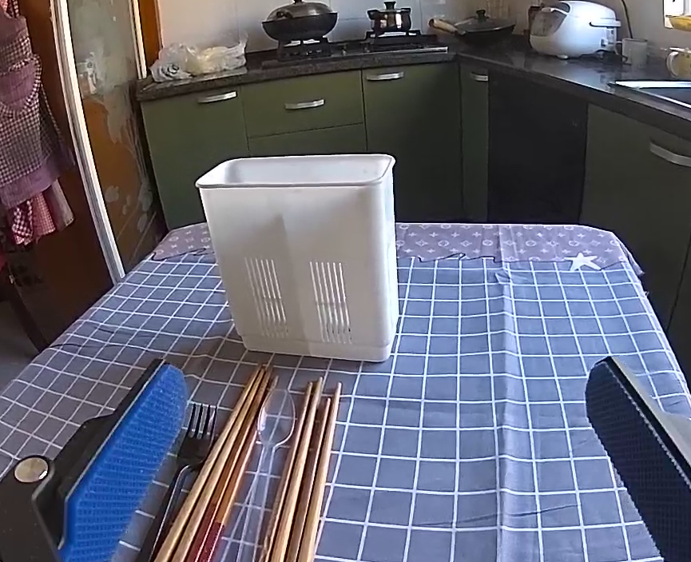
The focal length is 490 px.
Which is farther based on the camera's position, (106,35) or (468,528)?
(106,35)

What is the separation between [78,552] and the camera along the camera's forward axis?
67 mm

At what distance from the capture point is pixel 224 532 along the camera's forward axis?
0.27m

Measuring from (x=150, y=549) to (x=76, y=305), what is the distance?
1.46 metres

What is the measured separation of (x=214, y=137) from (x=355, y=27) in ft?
2.97

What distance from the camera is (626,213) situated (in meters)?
0.97

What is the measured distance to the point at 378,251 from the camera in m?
0.34

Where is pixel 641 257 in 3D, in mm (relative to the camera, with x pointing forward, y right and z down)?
(946, 648, -38)

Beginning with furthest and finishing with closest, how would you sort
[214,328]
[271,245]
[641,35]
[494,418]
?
1. [641,35]
2. [214,328]
3. [271,245]
4. [494,418]

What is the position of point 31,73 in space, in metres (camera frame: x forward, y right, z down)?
(1.055, -0.872, -0.534)

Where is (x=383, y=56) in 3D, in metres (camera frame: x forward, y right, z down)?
(1.745, 0.137, -0.856)

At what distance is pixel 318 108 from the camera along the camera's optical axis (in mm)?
1801

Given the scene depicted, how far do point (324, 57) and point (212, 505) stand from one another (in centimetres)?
181.2

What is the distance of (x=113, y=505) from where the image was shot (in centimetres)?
8.0

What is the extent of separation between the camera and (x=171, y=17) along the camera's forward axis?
197.6cm

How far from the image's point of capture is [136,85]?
5.684 ft

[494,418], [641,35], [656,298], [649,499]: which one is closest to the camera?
[649,499]

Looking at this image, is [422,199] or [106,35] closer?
[106,35]

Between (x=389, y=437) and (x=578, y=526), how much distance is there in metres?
0.14

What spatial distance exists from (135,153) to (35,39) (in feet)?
2.26

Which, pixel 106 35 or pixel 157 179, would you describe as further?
pixel 157 179

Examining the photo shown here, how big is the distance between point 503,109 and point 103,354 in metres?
1.44

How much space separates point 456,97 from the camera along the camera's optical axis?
184.4 centimetres
